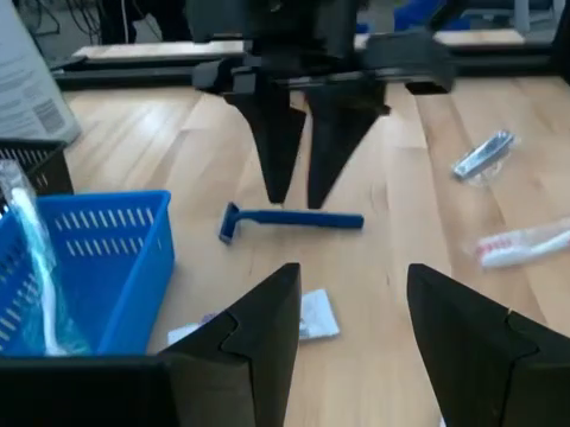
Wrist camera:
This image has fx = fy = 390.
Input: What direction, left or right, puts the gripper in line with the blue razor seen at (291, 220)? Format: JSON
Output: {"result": "left"}
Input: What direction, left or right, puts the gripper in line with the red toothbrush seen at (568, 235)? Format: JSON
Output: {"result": "right"}
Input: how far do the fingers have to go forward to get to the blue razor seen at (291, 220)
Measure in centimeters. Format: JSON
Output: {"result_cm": 19.6}
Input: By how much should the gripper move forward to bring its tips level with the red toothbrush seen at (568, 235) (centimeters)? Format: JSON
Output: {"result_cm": 16.7}
